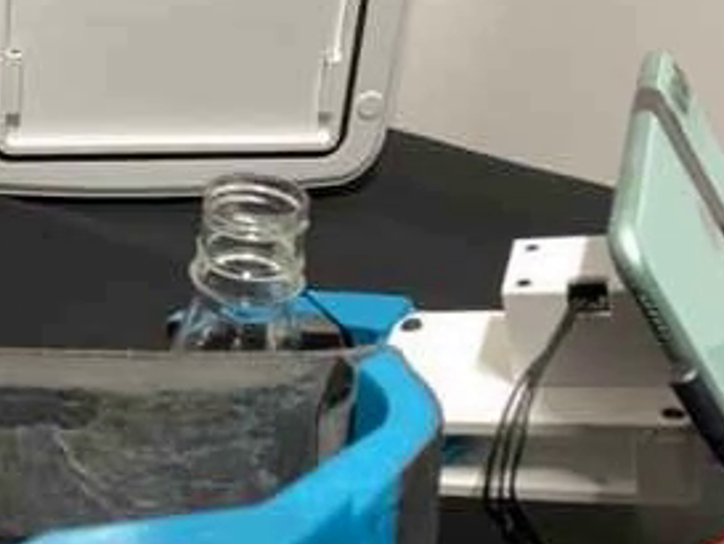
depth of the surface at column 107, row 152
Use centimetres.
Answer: Approx. 65.9 cm.
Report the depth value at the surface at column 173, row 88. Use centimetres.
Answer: Approx. 66.2 cm.
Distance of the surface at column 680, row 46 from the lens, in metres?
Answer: Approx. 0.765 m.
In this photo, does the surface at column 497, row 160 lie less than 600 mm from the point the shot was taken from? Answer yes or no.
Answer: No.
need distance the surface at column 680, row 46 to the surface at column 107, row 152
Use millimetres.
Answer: Approx. 362 mm.
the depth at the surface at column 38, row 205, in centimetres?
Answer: Approx. 64.5 cm.
